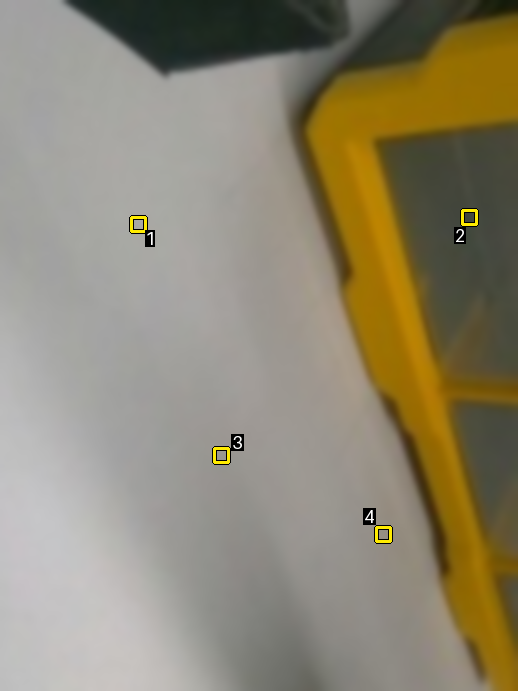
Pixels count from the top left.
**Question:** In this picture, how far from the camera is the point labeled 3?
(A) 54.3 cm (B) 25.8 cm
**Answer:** (B) 25.8 cm

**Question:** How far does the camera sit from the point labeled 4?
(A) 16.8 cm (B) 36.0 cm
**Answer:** (B) 36.0 cm

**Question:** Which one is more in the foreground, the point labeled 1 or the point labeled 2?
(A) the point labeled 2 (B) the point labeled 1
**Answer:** (B) the point labeled 1

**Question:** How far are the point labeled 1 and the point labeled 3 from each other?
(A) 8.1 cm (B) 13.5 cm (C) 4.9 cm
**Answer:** (A) 8.1 cm

